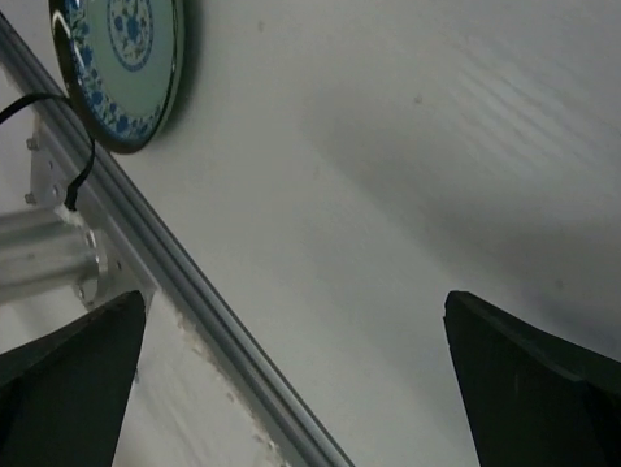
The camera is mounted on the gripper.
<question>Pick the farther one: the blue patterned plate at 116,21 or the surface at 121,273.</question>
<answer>The surface at 121,273</answer>
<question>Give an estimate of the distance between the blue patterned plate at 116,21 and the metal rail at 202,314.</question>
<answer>About 0.180m</answer>
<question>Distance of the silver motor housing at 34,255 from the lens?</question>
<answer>About 0.345m</answer>
